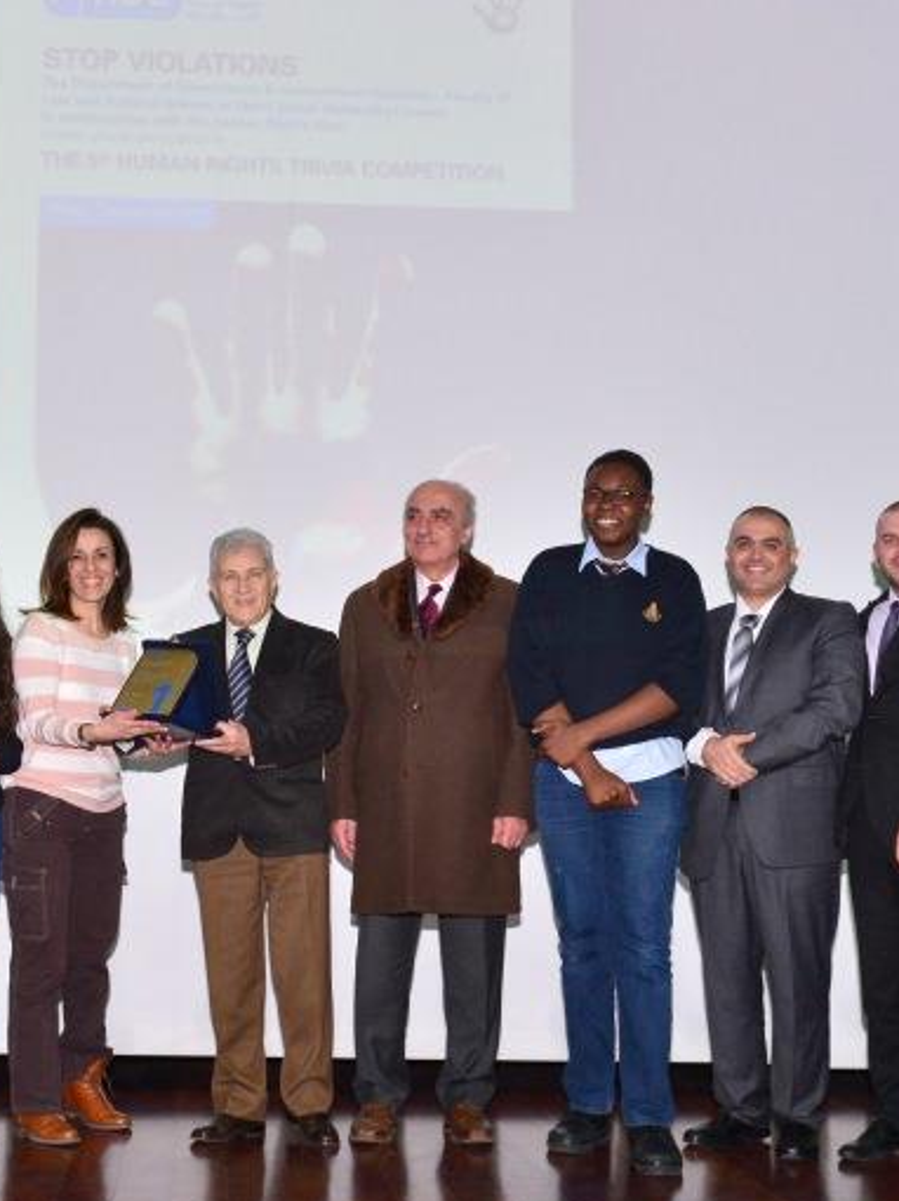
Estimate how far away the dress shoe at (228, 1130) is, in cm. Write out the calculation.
Edge pixels: (191, 1133), (265, 1130)
Physical span across the view ≈ 19.5 cm
Span in pixels = √((265 − 191)² + (1133 − 1130)²) = 74 px
Focal length ≈ 1940 px
Depth = focal length × physical span / span in pixels = 1940 × 19.5 / 74 = 511.2 cm
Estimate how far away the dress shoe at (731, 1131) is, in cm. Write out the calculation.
Edge pixels: (682, 1137), (770, 1128)
Physical span across the view ≈ 24.6 cm
Span in pixels = √((770 − 682)² + (1137 − 1128)²) = 88 px
Depth = focal length × physical span / span in pixels = 1940 × 24.6 / 88 = 542.3 cm
